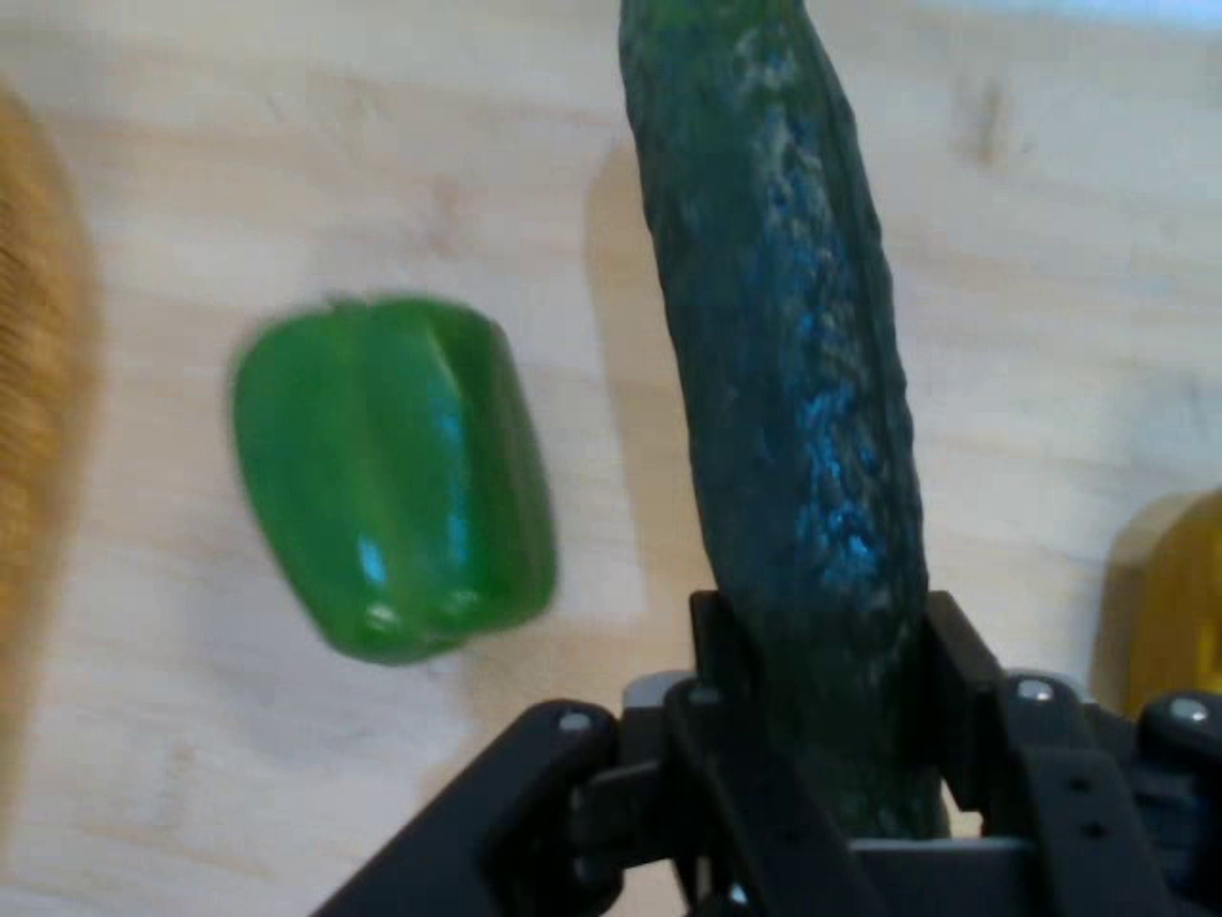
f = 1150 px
How wide does the hand have to open to take the pepper in cm? Return JSON. Answer: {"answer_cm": 7.1}
What distance separates the cucumber at pixel (791, 421) from the pepper at pixel (390, 480) in cm? Return JSON. Answer: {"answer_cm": 11.7}
Who's farther from the camera here, the cucumber or the pepper? Return JSON. Answer: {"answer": "pepper"}
